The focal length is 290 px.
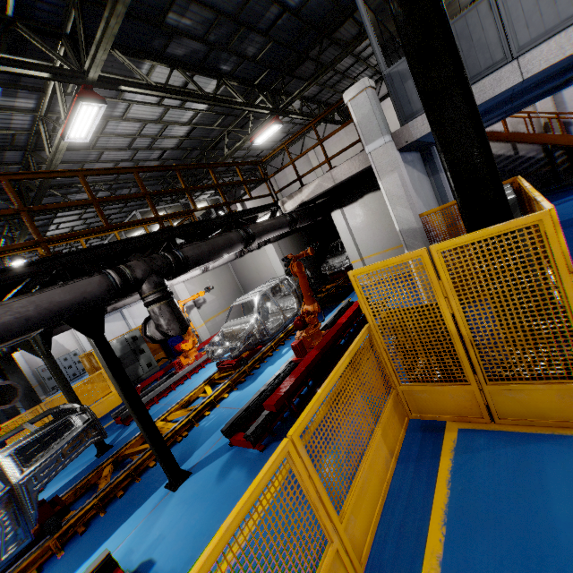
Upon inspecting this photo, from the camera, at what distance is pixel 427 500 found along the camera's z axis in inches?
113

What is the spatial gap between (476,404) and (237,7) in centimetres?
1054

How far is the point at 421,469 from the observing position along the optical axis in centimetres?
322

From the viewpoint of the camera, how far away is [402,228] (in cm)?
684

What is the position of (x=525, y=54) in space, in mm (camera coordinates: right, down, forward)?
(4180, -4055, 5000)

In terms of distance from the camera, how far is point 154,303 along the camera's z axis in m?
4.84

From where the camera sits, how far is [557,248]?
2.50 m

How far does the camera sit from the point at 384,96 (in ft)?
53.5

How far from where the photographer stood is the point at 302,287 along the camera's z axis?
7.01 metres

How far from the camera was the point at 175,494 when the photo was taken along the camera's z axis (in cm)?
462

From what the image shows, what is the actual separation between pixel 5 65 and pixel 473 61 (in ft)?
28.7

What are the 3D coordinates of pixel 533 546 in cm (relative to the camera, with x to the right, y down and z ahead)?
(192, 202, 223)

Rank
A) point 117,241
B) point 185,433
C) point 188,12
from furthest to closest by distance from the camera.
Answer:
1. point 188,12
2. point 185,433
3. point 117,241

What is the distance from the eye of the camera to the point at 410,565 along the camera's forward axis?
2.45 metres

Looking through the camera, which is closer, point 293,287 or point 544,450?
point 544,450

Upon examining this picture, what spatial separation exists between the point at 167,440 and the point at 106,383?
6244 mm

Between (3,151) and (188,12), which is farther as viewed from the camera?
(3,151)

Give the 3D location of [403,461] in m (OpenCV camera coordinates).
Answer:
(1.39, 2.08, 3.41)

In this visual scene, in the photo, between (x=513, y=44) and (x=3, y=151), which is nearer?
(x=513, y=44)

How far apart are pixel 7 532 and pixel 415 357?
6.19 m

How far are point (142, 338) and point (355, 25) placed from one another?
51.1ft

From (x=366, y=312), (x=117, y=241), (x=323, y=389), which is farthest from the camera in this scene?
(x=117, y=241)

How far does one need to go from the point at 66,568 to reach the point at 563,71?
1404 centimetres
